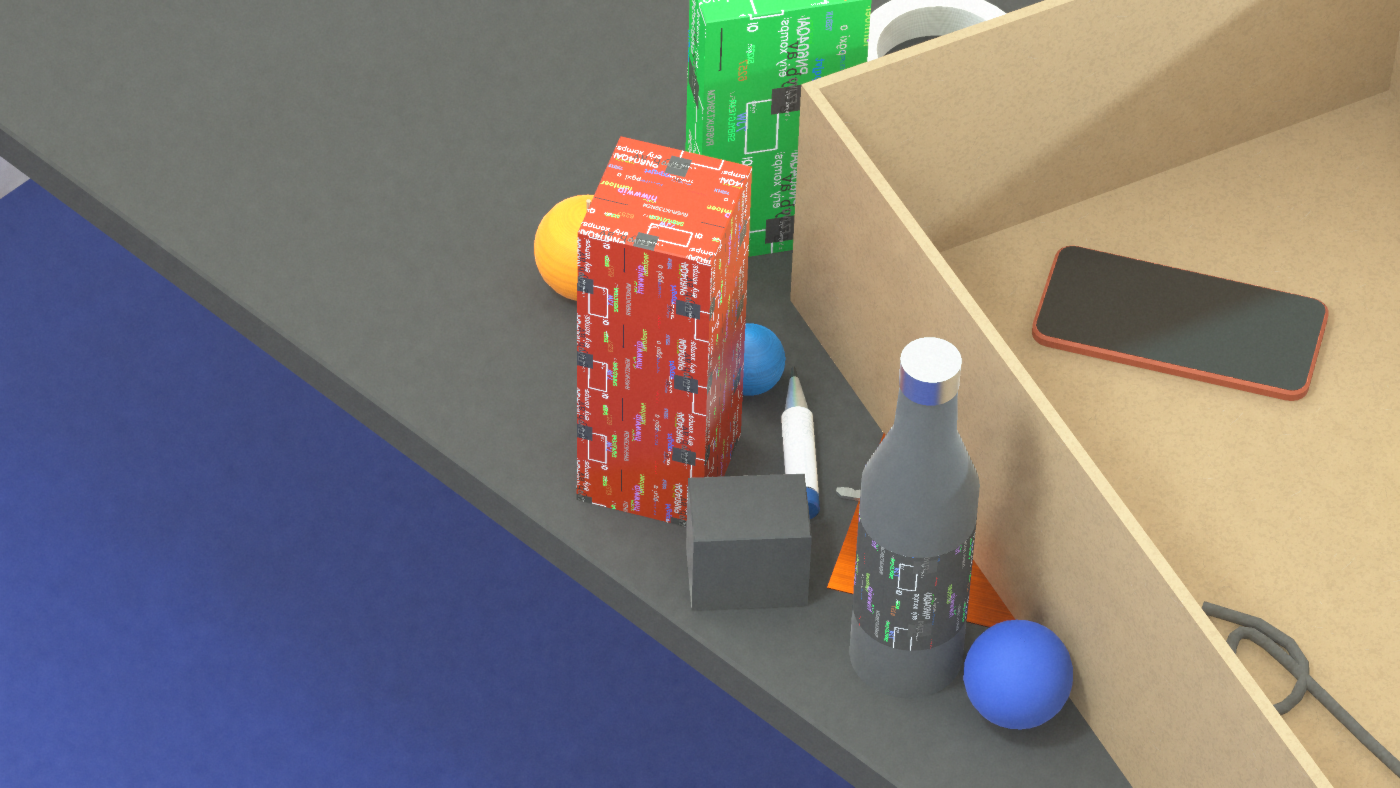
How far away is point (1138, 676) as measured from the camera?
2.418 m

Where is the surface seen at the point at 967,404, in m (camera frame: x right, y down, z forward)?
(0.140, 0.005, 2.506)

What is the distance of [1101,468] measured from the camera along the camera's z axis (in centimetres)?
261.5

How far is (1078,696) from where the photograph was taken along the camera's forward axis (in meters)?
2.501

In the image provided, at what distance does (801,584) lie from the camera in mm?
2535

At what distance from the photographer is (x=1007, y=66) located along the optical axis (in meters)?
2.631

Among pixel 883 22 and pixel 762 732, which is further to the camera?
pixel 762 732

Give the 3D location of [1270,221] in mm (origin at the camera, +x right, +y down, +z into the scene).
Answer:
(326, -99, 2742)

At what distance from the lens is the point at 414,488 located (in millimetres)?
3393

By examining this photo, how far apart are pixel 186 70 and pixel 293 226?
0.143m

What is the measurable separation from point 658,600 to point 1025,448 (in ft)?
0.745

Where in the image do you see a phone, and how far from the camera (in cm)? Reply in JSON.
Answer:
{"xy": [1181, 322], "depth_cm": 267.7}

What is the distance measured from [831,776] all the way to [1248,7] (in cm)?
74.8

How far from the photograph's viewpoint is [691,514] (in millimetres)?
2515

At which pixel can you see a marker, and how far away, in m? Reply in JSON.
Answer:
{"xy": [800, 441], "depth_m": 2.604}

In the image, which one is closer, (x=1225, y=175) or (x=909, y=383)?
(x=909, y=383)

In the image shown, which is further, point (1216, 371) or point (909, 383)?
point (1216, 371)

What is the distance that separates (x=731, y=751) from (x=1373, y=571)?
76.8cm

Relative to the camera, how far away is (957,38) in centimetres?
259.6
